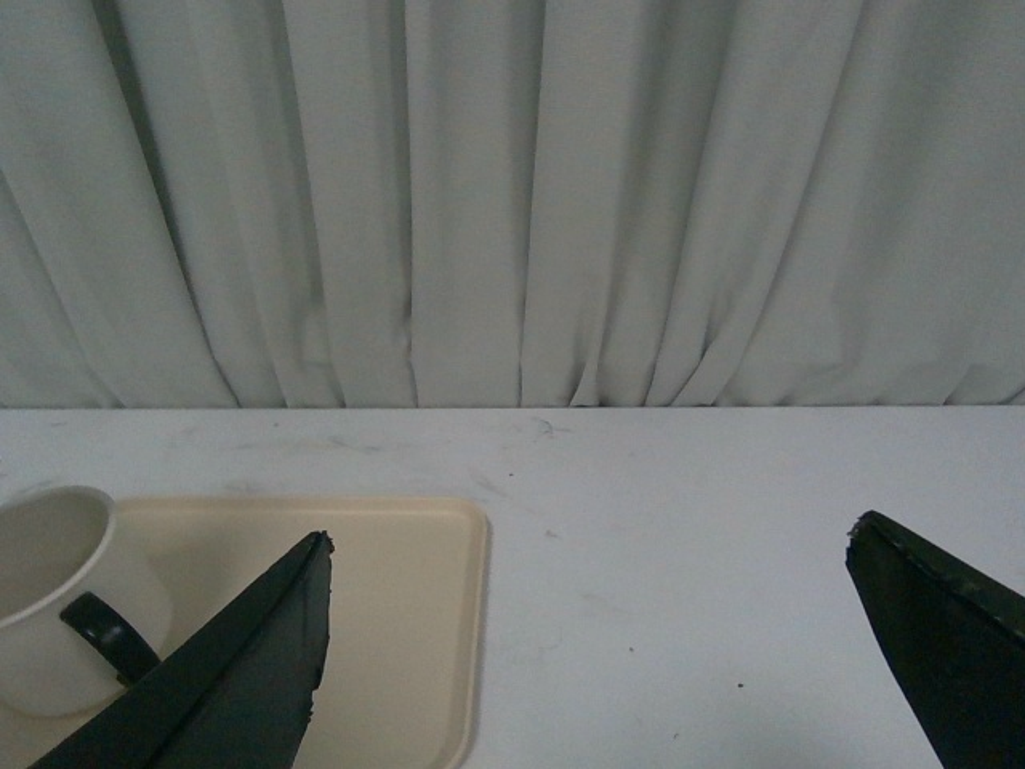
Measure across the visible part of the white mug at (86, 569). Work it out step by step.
Real size ≈ 11.6 cm
Opposite edges: (86, 487), (86, 707)
Apparent size = 707 − 487 = 220 px
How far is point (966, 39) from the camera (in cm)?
43.2
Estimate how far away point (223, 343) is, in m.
0.585
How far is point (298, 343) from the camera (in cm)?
58.0
